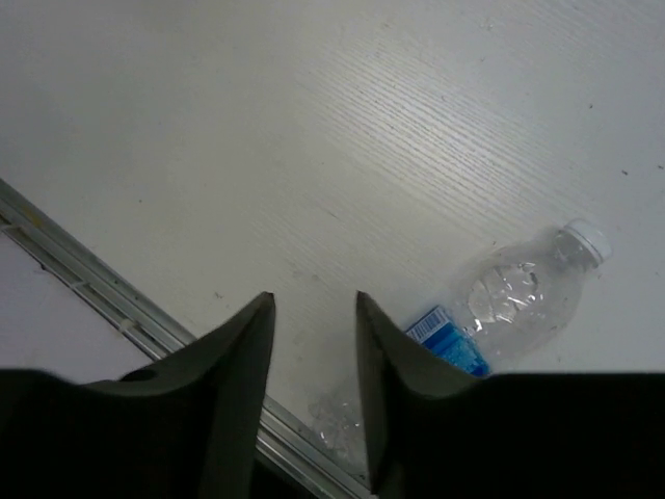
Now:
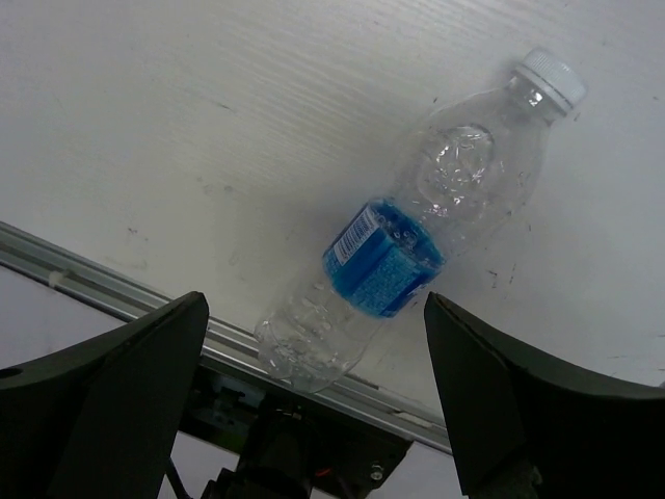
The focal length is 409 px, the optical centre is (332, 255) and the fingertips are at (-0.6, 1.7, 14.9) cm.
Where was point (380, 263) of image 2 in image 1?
[447, 350]
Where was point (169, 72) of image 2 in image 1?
[299, 183]
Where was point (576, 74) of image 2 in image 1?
[606, 239]
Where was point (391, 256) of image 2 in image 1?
[457, 346]
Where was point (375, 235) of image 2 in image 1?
[446, 327]
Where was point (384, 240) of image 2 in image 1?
[453, 333]
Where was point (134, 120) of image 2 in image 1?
[257, 210]
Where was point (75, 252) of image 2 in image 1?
[156, 304]
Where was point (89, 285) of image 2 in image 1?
[150, 339]
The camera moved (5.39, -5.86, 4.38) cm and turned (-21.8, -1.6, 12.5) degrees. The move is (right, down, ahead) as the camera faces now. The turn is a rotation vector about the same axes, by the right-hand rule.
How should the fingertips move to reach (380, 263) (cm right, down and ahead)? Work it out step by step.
Same point in image 1: (447, 350)
Lens distortion: small
Corrected for the turn = (447, 350) rotated by (21.8, 1.6, -12.5) degrees = (460, 165)
Parallax in y = 165 − 263 = -98 px
Pixels from centre = 165 − 255 = -90 px
Depth = (focal length × move down − pixels from centre × move ahead) ÷ parallax = (409 × (-5.86) − (-90) × 4.38) ÷ (-98) = (-2396.74 − (-394.2)) ÷ (-98) = -2002.54 ÷ (-98) = 20.4 cm
Right of the camera = (x − centre x) × depth ÷ focal length = (380 − 332) × 20.4 ÷ 409 = 2.4 cm
Down from the camera = (y − centre y) × depth ÷ focal length = (263 − 255) × 20.4 ÷ 409 = 0.4 cm
Offset = (right, down, depth) − fingertips = (2.4, 0.4, 20.4) − (-0.6, 1.7, 14.9) = (3.0, -1.3, 5.5) cm
Between the fingers? no
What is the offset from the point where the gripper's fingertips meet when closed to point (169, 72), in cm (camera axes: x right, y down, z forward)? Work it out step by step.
Same point in image 1: (299, 183)
Lens distortion: small
Corrected for the turn = (299, 183) rotated by (21.8, 1.6, -12.5) degrees = (271, 13)
Parallax in x = 271 − 169 = 102 px
Pixels from centre = 271 − 332 = -61 px
Depth = (focal length × move right − pixels from centre × move ahead) ÷ parallax = (409 × 5.39 − (-61) × 4.38) ÷ 102 = (2204.51 − (-267.18)) ÷ 102 = 2471.69 ÷ 102 = 24.2 cm
Right of the camera ≈ -9.8 cm
Down from the camera ≈ -11.0 cm
Offset = (right, down, depth) − fingertips = (-9.8, -11.0, 24.2) − (-0.6, 1.7, 14.9) = (-9.2, -12.7, 9.3) cm
Between the fingers? no
